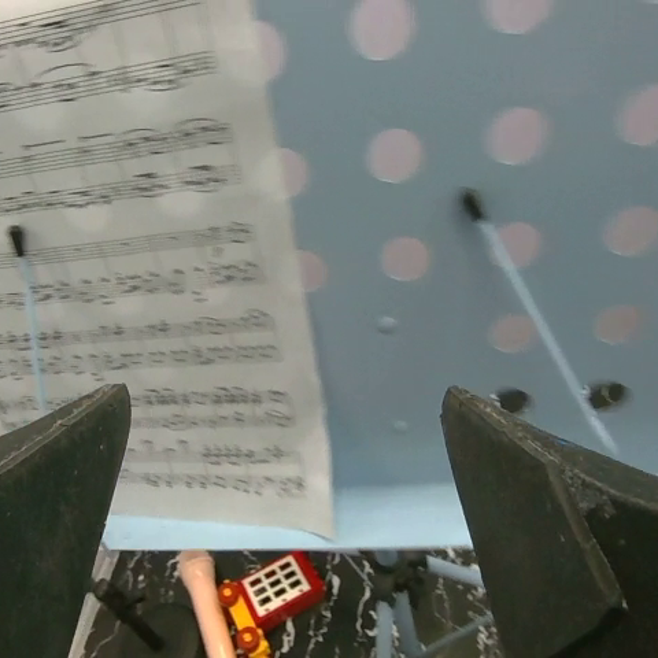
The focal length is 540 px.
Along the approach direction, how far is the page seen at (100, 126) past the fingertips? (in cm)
roughly 10.8 cm
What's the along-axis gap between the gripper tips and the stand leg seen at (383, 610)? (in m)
roughly 0.029 m
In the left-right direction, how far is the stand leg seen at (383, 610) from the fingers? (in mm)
79 mm right
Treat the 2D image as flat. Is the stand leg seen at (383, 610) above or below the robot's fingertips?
below
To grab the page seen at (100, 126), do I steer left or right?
left
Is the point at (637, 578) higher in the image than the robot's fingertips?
no
